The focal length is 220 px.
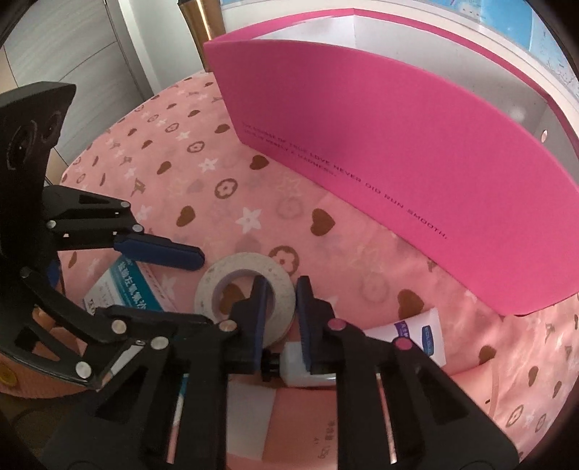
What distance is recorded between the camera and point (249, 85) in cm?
12.9

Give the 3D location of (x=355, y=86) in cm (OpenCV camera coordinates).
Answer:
(3.2, -6.1, 7.9)

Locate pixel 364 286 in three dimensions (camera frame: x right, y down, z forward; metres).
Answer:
(0.049, 0.035, 0.120)

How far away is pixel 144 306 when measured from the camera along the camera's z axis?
0.110m

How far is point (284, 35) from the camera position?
6.22 inches

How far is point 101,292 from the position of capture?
11.7cm

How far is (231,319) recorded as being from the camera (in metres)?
0.084

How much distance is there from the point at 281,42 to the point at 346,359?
13.9cm

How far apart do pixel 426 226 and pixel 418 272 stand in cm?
3.1

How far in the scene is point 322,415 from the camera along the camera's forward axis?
0.083 m

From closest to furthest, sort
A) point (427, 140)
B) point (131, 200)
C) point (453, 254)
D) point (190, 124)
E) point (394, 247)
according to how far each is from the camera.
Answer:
point (427, 140), point (453, 254), point (394, 247), point (131, 200), point (190, 124)

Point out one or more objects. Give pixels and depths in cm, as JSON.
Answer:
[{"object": "blue label", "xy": [429, 341], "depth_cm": 8.9}, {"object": "black cap", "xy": [274, 365], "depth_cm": 9.0}]

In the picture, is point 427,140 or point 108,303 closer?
point 427,140

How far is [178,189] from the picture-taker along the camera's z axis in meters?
0.182

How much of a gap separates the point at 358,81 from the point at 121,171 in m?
0.268

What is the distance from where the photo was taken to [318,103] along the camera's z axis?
103 millimetres

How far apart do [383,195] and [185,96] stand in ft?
1.153

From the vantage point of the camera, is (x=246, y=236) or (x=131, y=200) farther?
(x=131, y=200)
